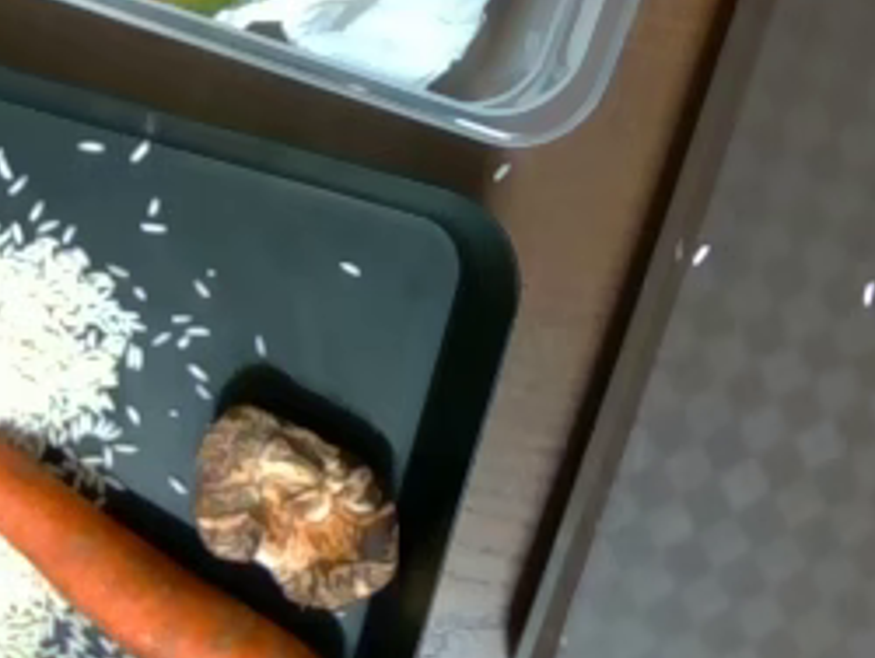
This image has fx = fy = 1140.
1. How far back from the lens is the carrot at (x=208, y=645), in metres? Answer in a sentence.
Looking through the camera, the carrot at (x=208, y=645) is about 0.301 metres away.
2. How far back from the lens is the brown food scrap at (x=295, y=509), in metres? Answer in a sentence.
Looking through the camera, the brown food scrap at (x=295, y=509) is about 0.304 metres away.
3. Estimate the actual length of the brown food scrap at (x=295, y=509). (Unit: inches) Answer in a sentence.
Along its longest axis, the brown food scrap at (x=295, y=509) measures 2.4 inches.
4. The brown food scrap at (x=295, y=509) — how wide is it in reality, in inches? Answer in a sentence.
From the image, the width of the brown food scrap at (x=295, y=509) is estimated at 1.4 inches.
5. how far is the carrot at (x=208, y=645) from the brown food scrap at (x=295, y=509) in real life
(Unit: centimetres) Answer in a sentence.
distance from the brown food scrap at (x=295, y=509) to the carrot at (x=208, y=645) is roughly 4.2 centimetres
